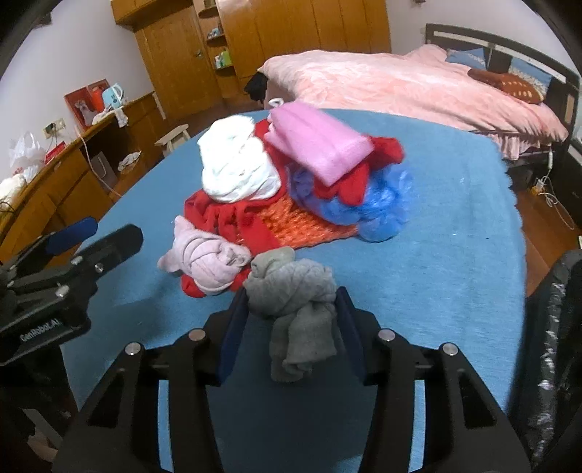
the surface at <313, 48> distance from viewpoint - 82.9 in
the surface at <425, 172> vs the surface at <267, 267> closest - The surface at <267, 267>
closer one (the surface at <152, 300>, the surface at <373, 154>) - The surface at <373, 154>
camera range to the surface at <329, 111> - 14.8 in
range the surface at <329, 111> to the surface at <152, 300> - 16.4 in
